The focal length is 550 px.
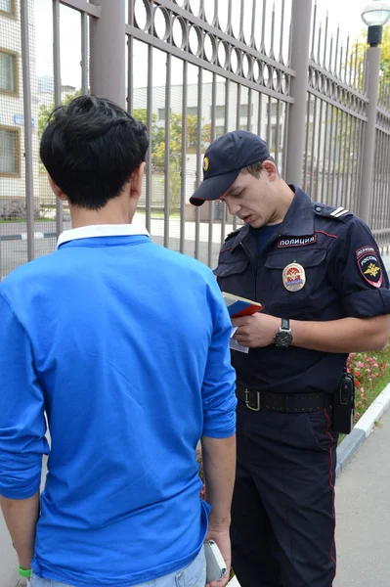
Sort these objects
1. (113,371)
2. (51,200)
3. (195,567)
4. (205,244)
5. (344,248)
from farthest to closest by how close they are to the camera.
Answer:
(205,244) > (51,200) > (344,248) > (195,567) > (113,371)

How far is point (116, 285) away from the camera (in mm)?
1078

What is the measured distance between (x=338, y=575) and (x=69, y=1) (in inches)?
115

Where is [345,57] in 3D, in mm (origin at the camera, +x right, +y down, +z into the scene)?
(1384, -2170, 5016)

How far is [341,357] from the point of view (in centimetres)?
209

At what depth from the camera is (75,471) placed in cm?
113

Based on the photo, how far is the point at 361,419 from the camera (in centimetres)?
443

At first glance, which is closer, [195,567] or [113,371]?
[113,371]

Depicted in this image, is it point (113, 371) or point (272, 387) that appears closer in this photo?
point (113, 371)

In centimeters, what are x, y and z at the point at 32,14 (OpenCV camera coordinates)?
(-63, -108, 211)

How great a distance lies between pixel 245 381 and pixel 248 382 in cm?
2

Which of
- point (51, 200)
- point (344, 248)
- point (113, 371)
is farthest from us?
point (51, 200)

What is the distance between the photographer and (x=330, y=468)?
80.6 inches

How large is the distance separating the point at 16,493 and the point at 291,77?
3729 mm

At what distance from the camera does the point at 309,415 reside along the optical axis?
2.01m

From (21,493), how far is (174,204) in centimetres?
209

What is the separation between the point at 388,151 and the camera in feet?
22.9

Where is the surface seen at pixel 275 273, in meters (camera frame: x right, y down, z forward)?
(0.30, -0.07, 2.04)

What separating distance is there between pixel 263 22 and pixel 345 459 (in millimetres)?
3001

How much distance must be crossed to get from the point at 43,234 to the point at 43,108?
51 cm

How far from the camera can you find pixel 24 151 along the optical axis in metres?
2.15

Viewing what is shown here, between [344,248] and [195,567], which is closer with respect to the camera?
[195,567]

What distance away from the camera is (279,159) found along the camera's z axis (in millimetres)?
4078
